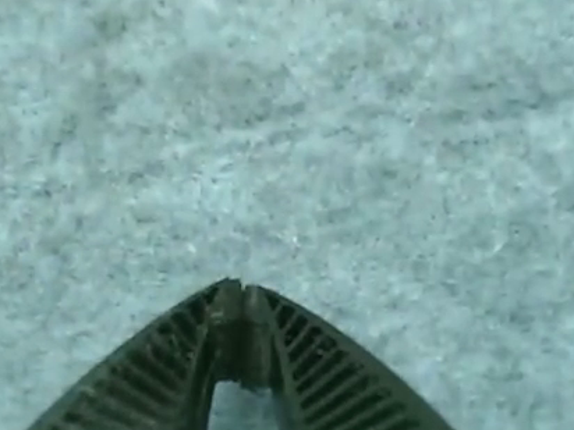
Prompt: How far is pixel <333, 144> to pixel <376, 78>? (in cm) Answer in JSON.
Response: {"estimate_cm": 1.7}

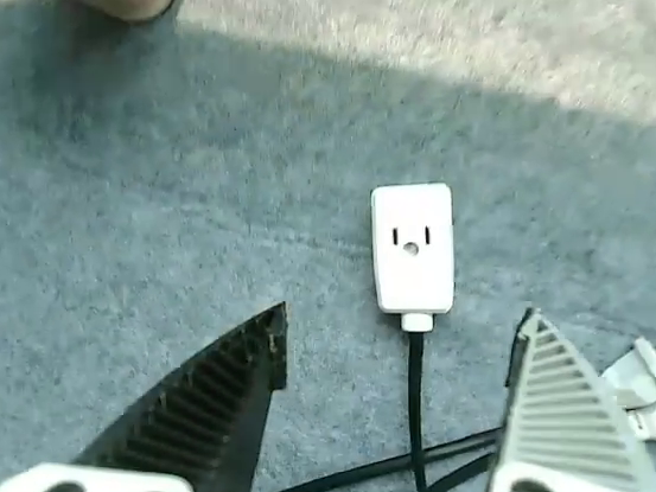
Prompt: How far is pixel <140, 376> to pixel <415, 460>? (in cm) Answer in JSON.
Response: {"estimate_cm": 13.0}

